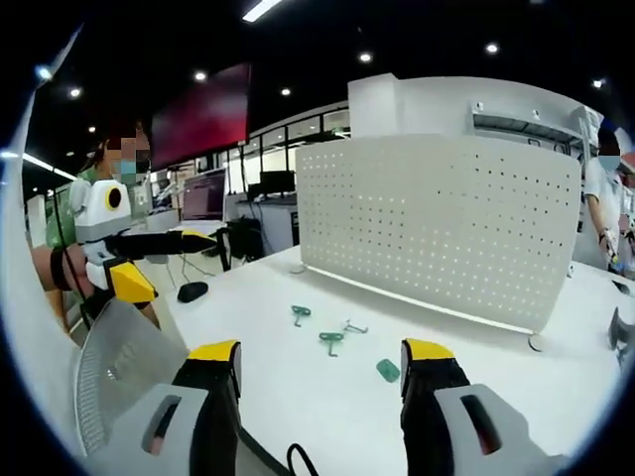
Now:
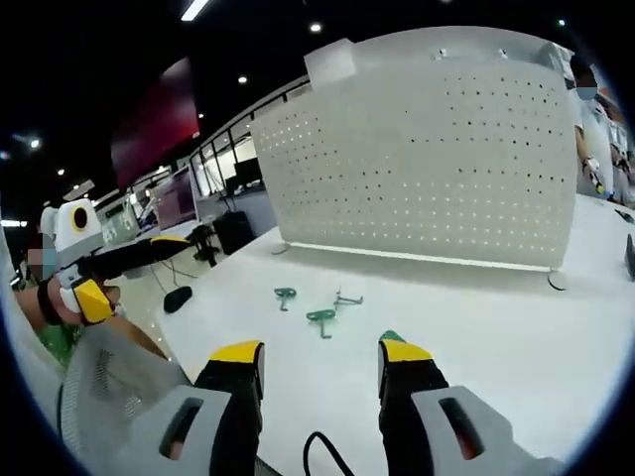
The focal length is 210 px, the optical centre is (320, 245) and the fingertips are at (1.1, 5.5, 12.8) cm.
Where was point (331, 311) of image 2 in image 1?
[340, 335]
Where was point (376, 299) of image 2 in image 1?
[379, 332]
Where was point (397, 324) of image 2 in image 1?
[395, 356]
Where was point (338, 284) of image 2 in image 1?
[348, 312]
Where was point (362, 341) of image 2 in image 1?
[364, 366]
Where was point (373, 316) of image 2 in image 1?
[375, 346]
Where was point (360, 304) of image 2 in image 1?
[365, 334]
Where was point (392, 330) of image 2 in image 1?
[389, 359]
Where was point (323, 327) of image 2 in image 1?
[332, 347]
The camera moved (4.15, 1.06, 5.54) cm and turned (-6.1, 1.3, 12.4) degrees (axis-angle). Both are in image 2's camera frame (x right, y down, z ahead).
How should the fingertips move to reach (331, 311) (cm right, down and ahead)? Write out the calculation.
Same point in image 1: (340, 335)
Lens distortion: too large to triangulate
Estimated depth: about 31.1 cm
Right of the camera: about 1.8 cm
Down from the camera: about 10.2 cm
From the fingertips = (right, down, depth) - fingertips = (1.8, 10.2, 31.1) - (1.1, 5.5, 12.8) = (0.7, 4.7, 18.3) cm
Would the fingertips close on that exact spot? no
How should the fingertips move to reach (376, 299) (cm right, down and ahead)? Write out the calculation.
Same point in image 1: (379, 332)
Lens distortion: too large to triangulate
Estimated depth: about 32.9 cm
Right of the camera: about 9.2 cm
Down from the camera: about 9.0 cm
From the fingertips = (right, down, depth) - fingertips = (9.2, 9.0, 32.9) - (1.1, 5.5, 12.8) = (8.1, 3.5, 20.1) cm
Would the fingertips close on that exact spot? no
